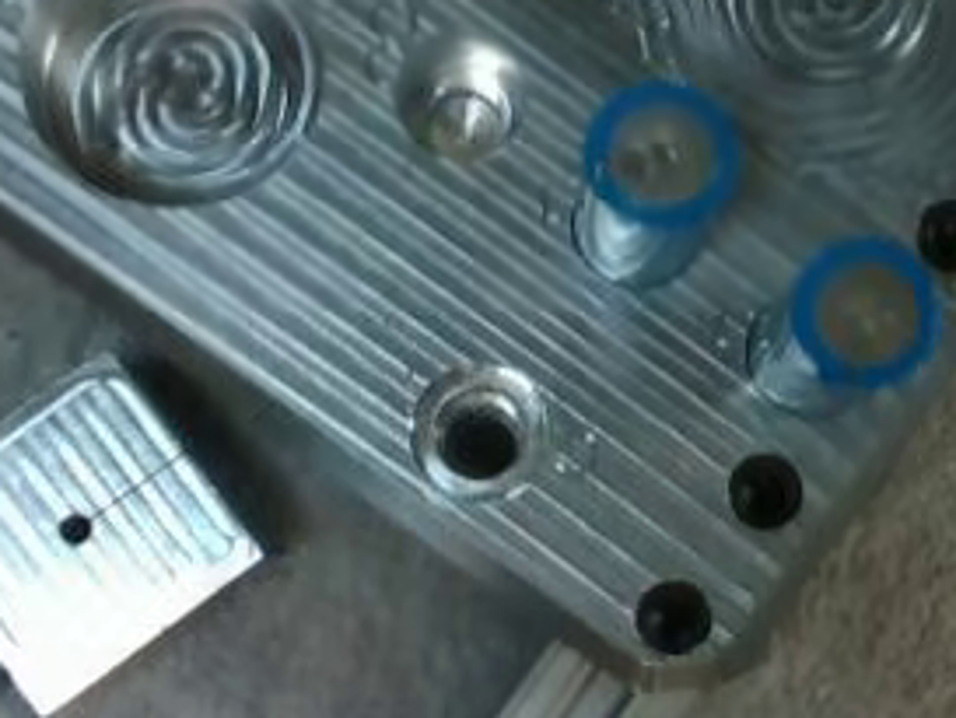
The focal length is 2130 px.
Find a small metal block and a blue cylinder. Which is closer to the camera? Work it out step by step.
Small metal block: at (71, 527), depth ≈ 31.6 cm
Blue cylinder: at (663, 155), depth ≈ 25.5 cm
Depths: 25.5 < 31.6
Answer: blue cylinder
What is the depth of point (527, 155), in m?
0.299
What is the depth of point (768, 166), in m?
0.302
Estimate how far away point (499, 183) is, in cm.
29.8
